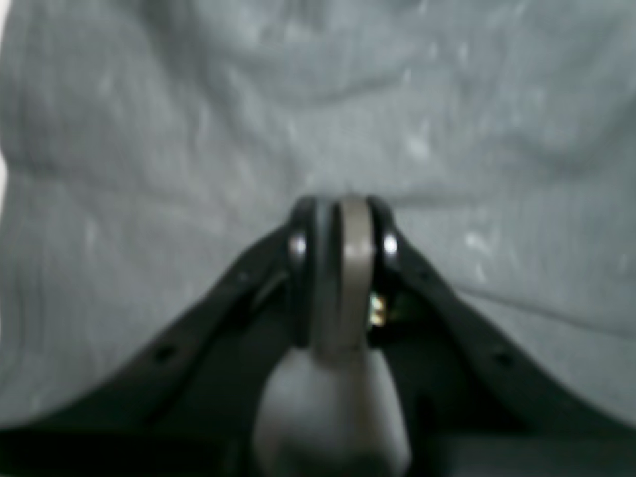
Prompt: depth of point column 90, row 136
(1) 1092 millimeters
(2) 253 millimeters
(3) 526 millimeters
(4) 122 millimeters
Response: (4) 122 millimeters

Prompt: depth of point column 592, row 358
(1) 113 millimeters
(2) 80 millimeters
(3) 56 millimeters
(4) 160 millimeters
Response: (1) 113 millimeters

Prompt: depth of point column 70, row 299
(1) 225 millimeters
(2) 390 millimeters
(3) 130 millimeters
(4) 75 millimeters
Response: (3) 130 millimeters

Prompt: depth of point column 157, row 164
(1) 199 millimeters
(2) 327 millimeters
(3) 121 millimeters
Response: (3) 121 millimeters

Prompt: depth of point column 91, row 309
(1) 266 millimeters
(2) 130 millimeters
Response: (2) 130 millimeters

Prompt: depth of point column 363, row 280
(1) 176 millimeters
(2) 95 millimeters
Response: (2) 95 millimeters

